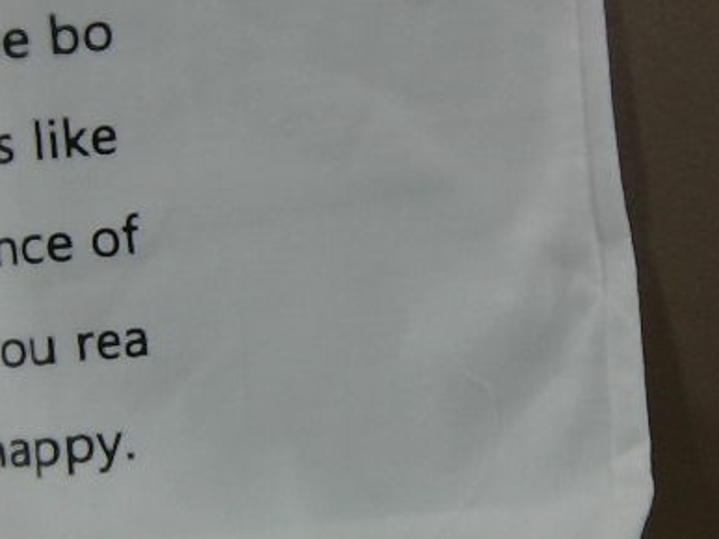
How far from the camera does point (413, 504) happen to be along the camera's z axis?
184 mm

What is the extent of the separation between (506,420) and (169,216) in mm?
86

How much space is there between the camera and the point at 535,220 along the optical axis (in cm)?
17.9

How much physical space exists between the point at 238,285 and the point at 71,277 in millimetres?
38

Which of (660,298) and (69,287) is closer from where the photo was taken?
(660,298)

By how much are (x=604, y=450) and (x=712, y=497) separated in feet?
0.083

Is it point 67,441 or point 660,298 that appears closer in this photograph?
point 660,298

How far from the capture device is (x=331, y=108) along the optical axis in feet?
0.614

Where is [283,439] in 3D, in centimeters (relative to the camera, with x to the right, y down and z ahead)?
(-1.7, 3.7, 18.9)

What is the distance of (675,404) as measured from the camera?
17.6 centimetres

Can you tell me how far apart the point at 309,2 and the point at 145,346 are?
83 mm

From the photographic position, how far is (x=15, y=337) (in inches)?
7.87

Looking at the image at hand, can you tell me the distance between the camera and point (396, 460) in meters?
0.184

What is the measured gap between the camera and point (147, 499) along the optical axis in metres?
0.195

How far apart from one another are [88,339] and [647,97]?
5.21 inches

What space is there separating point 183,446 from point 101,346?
2.9cm

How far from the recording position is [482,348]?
0.181m

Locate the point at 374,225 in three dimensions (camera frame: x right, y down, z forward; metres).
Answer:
(0.003, -0.009, 0.186)

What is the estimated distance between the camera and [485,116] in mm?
181

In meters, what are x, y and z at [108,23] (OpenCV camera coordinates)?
(-0.054, -0.054, 0.196)
